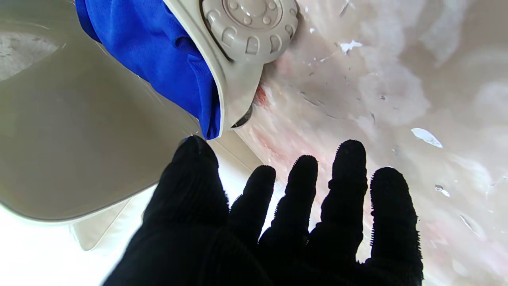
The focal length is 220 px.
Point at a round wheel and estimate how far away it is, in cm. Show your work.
Position in the image: (253, 25)
Edges: (211, 31), (294, 31)
Apparent size = 294 − 211 = 83 px
Actual size ≈ 5.2 cm
Depth = focal length × actual size ÷ apparent size = 220 × 5.2 ÷ 83 = 13.8 cm
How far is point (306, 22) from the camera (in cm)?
14.0
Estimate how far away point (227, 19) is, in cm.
12.1
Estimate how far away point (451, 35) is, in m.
0.089
